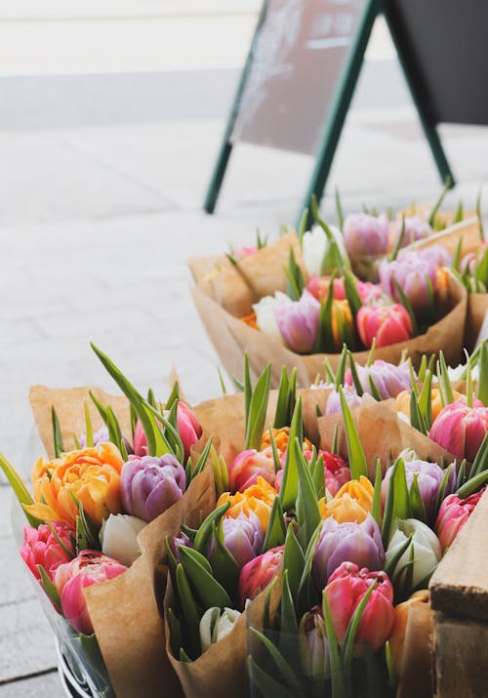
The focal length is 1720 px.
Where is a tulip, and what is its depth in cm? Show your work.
Location: (78, 485)
Edges: (25, 507), (121, 469)
Span in the image = √((121 - 25)² + (507 - 469)²) = 103 px
Physical span ≈ 8.3 cm
Distance = focal length · physical span / span in the image = 1720 · 8.3 / 103 = 138.6 cm
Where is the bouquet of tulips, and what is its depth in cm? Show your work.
Location: (329, 302)
Edges: (196, 302), (466, 302)
Span in the image = 466 - 196 = 270 px
Physical span ≈ 29.4 cm
Distance = focal length · physical span / span in the image = 1720 · 29.4 / 270 = 187.3 cm
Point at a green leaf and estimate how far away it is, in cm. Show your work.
Location: (292, 462)
Edges: (286, 511), (300, 396)
Span in the image = √((300 - 286)² + (511 - 396)²) = 116 px
Physical span ≈ 9.0 cm
Distance = focal length · physical span / span in the image = 1720 · 9.0 / 116 = 133.4 cm
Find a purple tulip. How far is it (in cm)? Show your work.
Location: (346, 548)
Edges: (312, 562), (381, 534)
Span in the image = √((381 - 312)² + (562 - 534)²) = 74 px
Physical span ≈ 5.5 cm
Distance = focal length · physical span / span in the image = 1720 · 5.5 / 74 = 127.8 cm
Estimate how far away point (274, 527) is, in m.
1.319
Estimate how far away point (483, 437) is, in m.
1.415
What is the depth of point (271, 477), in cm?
144.4
